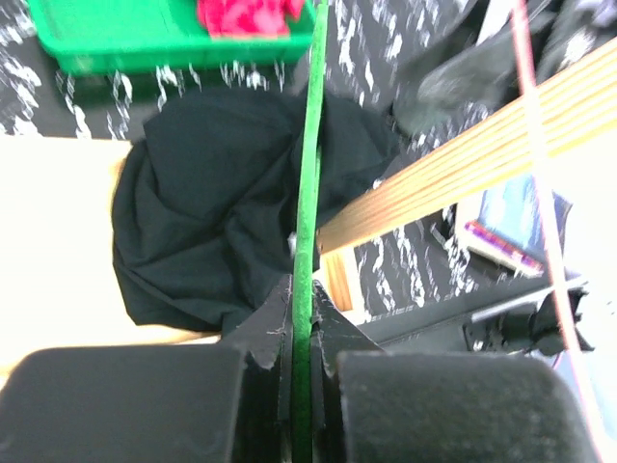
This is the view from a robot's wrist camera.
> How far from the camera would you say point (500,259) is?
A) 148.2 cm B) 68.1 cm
B
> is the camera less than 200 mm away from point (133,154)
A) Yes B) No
B
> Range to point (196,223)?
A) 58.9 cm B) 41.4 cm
B
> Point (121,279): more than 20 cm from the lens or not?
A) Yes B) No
A
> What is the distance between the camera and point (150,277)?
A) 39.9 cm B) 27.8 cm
A
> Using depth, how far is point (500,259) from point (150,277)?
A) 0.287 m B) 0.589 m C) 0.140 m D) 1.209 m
B
